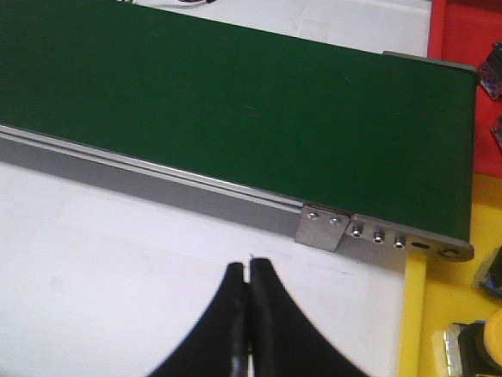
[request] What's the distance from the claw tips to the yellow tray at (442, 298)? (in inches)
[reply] 10.4
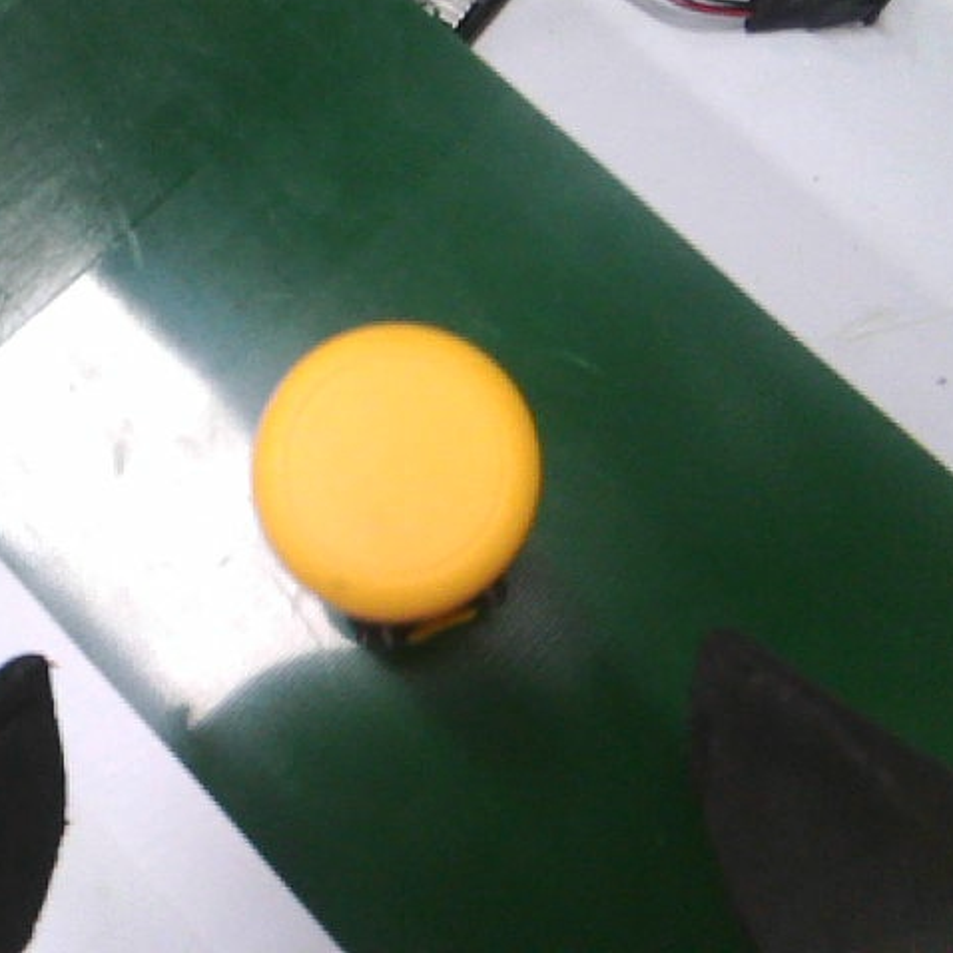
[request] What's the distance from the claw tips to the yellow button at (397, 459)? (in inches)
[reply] 1.2
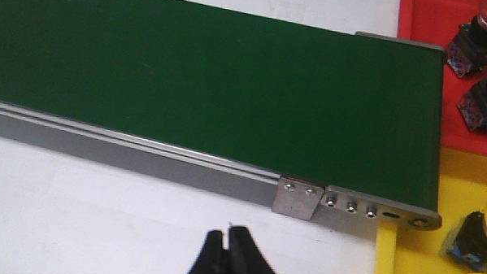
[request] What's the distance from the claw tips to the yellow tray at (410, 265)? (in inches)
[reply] 10.4
